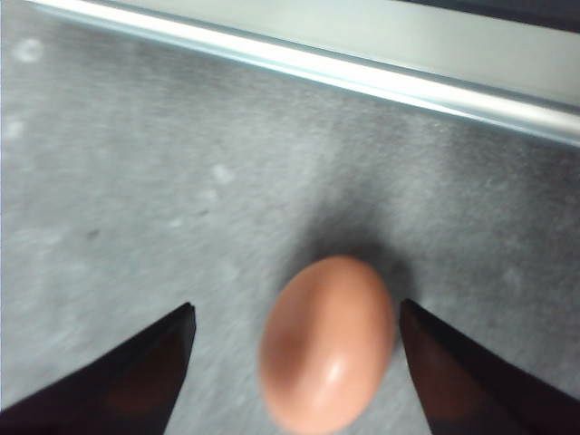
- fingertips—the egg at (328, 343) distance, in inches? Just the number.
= 0.5
